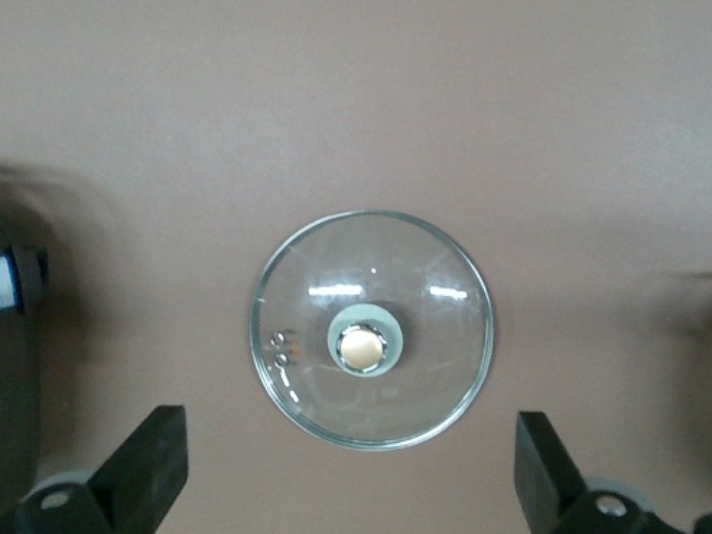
how much further forward from the jaw tips to the lid @ <425, 311>
Answer in meters. No need to be exact.
Looks like 0.39 meters.
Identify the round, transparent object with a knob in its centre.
It is a glass lid, like one for a pot or pan.
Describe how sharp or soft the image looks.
Slightly soft and grainy.
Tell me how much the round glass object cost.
Can't tell from the photo.
Which way must you shift to be aligned with the lid @ <425, 311>: left or right?
right
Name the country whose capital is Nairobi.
Kenya.
